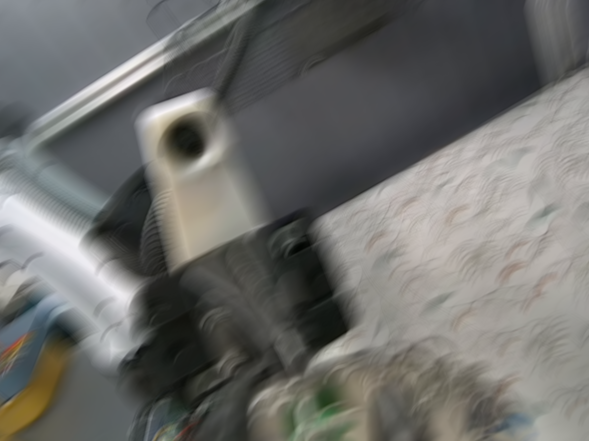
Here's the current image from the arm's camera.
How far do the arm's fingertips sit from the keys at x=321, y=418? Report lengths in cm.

Roughly 4.1 cm

